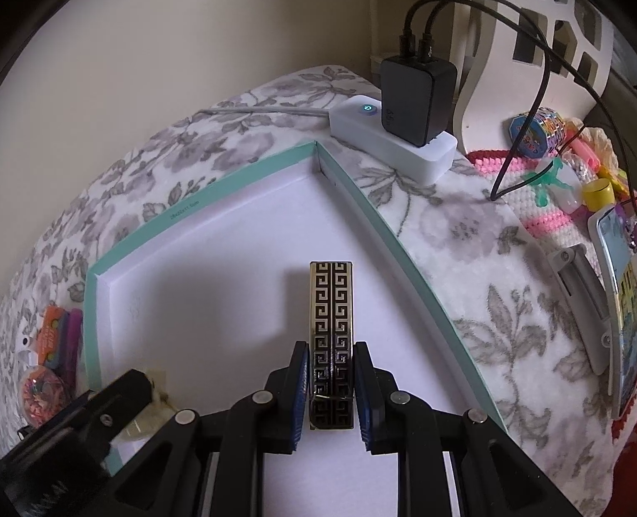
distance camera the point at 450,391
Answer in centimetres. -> 11.4 cm
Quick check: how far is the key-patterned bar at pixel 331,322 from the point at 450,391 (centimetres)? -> 8.0 cm
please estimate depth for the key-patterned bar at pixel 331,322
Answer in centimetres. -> 11.2 cm
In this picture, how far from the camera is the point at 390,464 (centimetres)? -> 9.9 cm
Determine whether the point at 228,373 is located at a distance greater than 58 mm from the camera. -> yes
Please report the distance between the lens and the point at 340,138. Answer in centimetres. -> 22.8 cm
